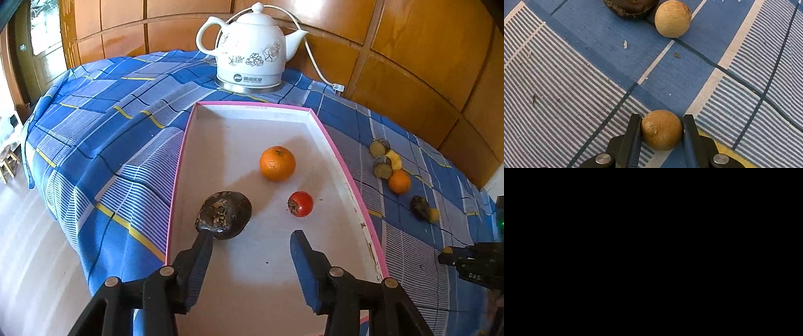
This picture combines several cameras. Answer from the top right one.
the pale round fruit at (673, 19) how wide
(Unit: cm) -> 2.5
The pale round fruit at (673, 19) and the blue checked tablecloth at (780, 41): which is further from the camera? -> blue checked tablecloth
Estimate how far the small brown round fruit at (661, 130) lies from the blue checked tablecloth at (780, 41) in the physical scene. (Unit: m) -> 0.125
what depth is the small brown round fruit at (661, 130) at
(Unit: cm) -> 10.8
